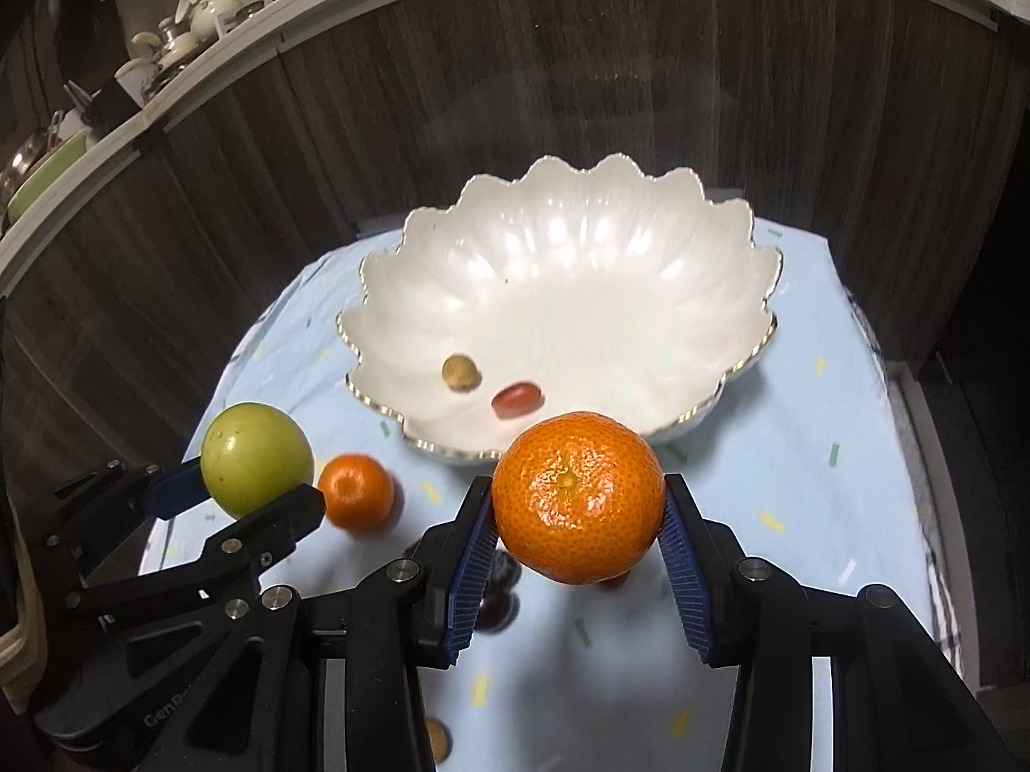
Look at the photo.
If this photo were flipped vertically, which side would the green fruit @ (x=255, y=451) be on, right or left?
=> Left
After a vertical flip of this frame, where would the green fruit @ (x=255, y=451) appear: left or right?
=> Left
